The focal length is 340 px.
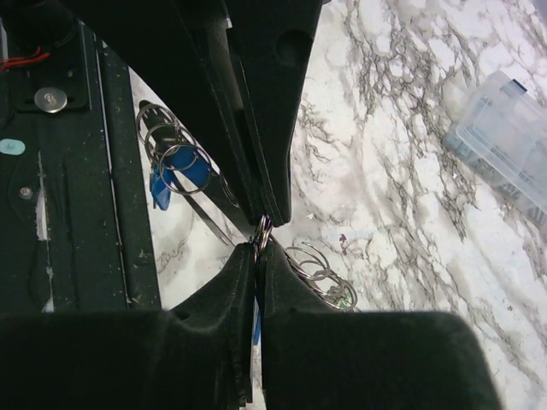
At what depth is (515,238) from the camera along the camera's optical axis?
457mm

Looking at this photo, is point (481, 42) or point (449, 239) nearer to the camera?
point (449, 239)

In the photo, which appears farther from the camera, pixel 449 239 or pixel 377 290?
pixel 449 239

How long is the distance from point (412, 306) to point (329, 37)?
37.1 centimetres

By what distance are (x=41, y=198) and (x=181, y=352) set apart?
0.36m

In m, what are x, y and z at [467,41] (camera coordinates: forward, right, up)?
(0.532, 0.307, 0.267)

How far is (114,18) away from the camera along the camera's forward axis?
6.4 centimetres

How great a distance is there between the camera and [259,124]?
9.3cm

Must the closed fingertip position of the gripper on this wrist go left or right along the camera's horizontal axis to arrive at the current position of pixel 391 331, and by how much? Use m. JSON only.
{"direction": "right", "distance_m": 0.017}

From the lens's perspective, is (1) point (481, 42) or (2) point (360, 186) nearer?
(2) point (360, 186)

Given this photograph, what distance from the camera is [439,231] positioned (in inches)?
16.88

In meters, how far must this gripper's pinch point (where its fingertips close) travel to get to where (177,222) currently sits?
0.23

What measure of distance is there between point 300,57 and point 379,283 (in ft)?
1.17

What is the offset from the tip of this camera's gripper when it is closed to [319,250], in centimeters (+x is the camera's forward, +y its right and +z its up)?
(23.3, 5.5, -3.0)

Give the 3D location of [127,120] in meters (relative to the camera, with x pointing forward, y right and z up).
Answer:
(0.367, -0.163, 0.095)

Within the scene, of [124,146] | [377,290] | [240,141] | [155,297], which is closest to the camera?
[240,141]

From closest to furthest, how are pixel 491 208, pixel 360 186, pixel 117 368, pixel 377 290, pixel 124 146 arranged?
1. pixel 117 368
2. pixel 124 146
3. pixel 377 290
4. pixel 360 186
5. pixel 491 208

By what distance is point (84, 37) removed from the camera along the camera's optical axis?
1.225 ft

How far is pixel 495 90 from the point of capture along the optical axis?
46.2 centimetres

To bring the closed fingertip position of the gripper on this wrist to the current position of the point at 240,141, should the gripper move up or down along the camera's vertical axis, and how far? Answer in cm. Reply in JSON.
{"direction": "up", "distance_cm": 3.9}

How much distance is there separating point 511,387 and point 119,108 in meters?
0.56

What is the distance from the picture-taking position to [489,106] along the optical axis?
455mm

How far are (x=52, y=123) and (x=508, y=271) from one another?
576 mm

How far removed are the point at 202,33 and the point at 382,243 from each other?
1.217 ft

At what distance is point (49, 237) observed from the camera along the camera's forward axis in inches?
12.51

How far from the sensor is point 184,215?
355 mm

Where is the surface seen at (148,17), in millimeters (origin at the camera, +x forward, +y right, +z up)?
(65, -25, 37)
